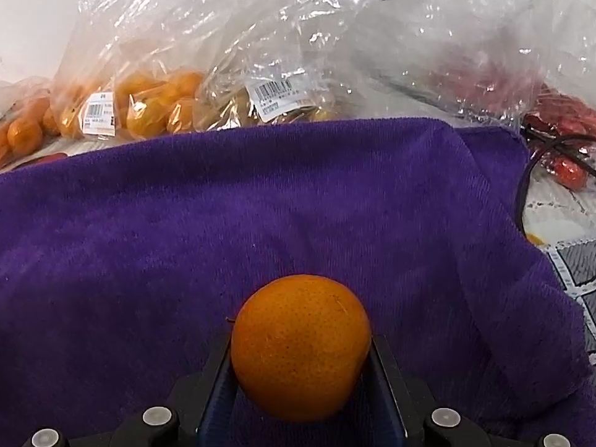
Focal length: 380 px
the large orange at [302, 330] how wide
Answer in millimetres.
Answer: 37
